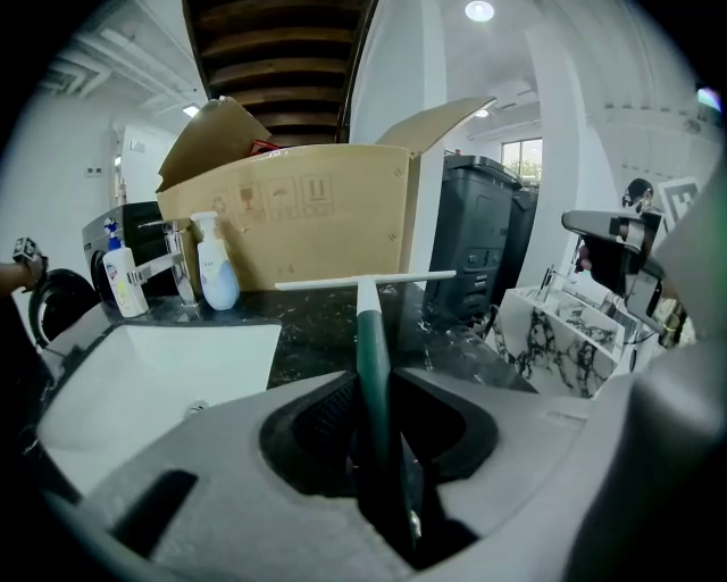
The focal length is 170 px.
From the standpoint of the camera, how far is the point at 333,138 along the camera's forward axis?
4.955ft

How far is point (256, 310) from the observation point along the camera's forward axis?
10.56 inches

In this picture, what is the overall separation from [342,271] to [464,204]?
684mm

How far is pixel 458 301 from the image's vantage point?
890mm

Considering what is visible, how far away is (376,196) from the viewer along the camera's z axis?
281 millimetres

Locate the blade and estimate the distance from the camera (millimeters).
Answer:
(364, 281), 170 millimeters

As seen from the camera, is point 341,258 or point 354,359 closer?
point 354,359

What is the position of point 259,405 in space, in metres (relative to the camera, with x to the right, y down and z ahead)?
(-0.049, 0.053, 0.061)

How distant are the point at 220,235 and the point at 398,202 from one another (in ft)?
1.110

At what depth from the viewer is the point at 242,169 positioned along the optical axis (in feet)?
0.677

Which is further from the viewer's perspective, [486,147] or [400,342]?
[486,147]

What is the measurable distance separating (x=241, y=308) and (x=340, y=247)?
219 millimetres

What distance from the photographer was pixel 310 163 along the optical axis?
0.228m

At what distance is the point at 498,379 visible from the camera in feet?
0.528

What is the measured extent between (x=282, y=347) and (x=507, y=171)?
106.6cm

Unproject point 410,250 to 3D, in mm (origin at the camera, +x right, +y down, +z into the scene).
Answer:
(159, -142, 623)

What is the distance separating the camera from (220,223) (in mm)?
243

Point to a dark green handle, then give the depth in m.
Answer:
[372,347], 0.114 m

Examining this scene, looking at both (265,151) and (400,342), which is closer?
(400,342)
